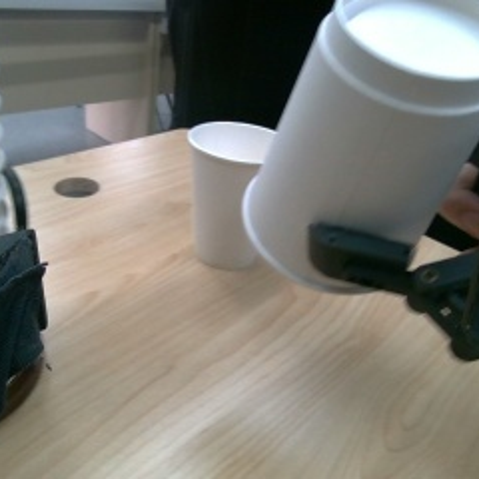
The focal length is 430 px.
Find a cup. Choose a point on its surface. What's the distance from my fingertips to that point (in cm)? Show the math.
Where the fingertips would meet: pixel (246, 268), depth ≈ 11.4 cm
Cup: pixel (228, 144), depth ≈ 38.3 cm
Forward = object depth - fingertip depth = 38.3 - 11.4 = 26.9 cm
Right of the fingertips ≈ 0.7 cm
Down from the fingertips ≈ -9.1 cm
Distance = sqrt(forward^2 + right^2 + down^2) = sqrt(26.9^2 + 0.7^2 + (-9.1)^2) = 28.4 cm
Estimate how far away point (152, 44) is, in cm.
184.2
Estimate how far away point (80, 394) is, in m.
0.265
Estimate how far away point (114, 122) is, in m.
2.241
